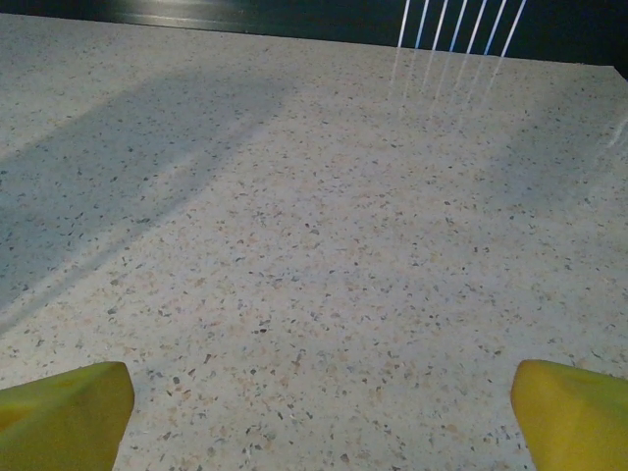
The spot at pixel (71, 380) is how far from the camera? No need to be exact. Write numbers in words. Three inches
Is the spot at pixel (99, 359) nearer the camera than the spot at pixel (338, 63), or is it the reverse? The spot at pixel (99, 359)
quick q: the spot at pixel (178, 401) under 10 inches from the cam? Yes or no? Yes
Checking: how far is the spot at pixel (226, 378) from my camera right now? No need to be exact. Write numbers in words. Seven inches
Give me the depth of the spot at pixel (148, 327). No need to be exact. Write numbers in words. Seven inches
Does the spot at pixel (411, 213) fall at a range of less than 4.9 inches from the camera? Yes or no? No
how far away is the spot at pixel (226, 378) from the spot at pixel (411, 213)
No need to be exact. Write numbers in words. Six inches
